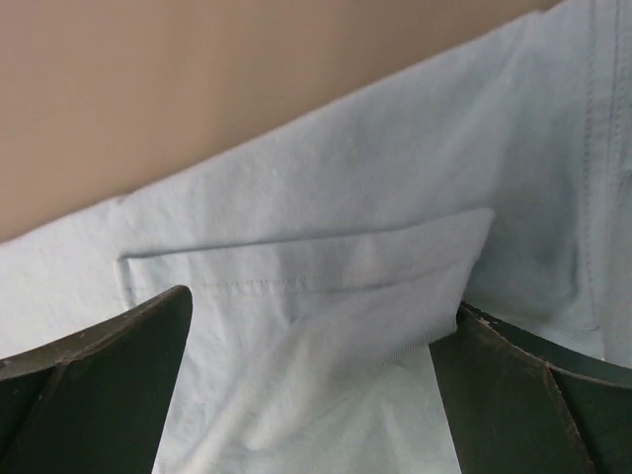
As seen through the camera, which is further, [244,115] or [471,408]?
[244,115]

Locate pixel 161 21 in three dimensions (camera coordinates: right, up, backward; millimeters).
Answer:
(-76, 107, -188)

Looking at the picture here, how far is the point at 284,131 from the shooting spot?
6.65 inches

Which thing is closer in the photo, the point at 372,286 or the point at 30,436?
the point at 30,436

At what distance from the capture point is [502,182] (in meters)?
0.14

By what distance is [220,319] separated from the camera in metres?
0.19

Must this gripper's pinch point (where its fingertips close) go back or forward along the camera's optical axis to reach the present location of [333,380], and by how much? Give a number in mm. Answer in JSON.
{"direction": "forward", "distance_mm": 23}

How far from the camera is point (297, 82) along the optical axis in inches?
6.65

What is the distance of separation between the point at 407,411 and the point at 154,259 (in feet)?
0.48

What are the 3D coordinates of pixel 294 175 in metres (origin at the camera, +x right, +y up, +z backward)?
(-0.009, 0.028, -0.169)

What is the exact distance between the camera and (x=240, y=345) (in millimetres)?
193

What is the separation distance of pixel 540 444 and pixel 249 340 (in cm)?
14.0

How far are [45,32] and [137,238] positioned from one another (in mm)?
127

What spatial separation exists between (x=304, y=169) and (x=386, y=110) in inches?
1.64

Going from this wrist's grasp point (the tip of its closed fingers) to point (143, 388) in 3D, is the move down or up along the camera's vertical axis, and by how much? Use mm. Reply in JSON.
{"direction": "down", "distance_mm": 21}

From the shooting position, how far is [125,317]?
0.348 feet

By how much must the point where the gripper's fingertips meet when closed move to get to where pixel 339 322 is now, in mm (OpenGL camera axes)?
(14, -16, -20)

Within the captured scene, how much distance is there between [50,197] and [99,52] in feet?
0.30

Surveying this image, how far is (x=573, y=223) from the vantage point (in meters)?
0.14

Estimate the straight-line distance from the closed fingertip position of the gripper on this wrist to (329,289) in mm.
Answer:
26

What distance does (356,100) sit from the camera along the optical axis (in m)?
0.15

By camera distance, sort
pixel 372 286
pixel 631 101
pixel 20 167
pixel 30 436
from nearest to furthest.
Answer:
1. pixel 30 436
2. pixel 631 101
3. pixel 372 286
4. pixel 20 167

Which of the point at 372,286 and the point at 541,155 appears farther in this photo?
the point at 372,286

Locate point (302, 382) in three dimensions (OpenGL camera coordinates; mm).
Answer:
(-6, -66, -179)

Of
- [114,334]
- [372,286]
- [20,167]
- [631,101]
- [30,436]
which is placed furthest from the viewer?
[20,167]

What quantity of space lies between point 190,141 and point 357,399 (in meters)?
0.15

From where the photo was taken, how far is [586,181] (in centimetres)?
13.3
